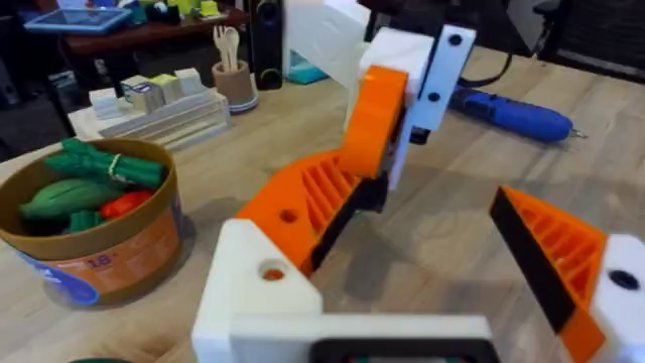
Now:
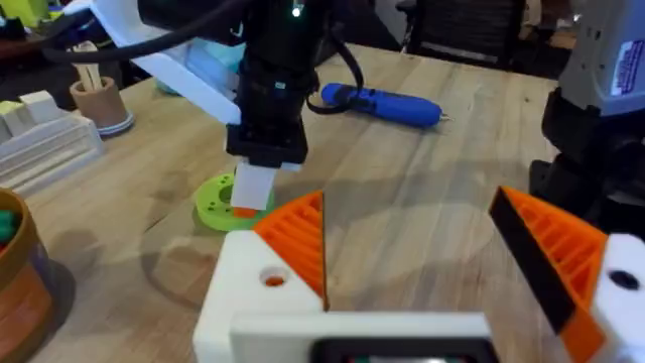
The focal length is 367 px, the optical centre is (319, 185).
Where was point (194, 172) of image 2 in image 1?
[303, 155]
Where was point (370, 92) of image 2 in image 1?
[490, 97]
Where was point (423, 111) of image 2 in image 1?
[551, 124]
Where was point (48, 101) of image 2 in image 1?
[195, 77]
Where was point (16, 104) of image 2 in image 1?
[171, 77]
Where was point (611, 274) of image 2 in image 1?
on the gripper
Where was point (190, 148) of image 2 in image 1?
[303, 133]
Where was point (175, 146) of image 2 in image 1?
[290, 129]
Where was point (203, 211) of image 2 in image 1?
hidden
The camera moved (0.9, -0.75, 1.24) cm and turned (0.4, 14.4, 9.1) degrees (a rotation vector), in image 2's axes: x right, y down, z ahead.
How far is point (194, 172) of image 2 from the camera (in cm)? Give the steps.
Same point in image 1: (303, 155)
Lens distortion: small
Without the rotation = (303, 155) rotated by (-0.4, -14.4, -9.1) degrees = (203, 167)
Shift in x = 203 - 194 = 9 px, too small to triangulate
Depth: about 48.1 cm
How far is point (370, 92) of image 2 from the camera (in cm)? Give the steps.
Same point in image 1: (490, 97)
Lens distortion: small
Without the rotation = (490, 97) rotated by (-0.4, -14.4, -9.1) degrees = (374, 89)
Shift in x = 374 - 370 = 4 px, too small to triangulate
Depth: about 61.2 cm
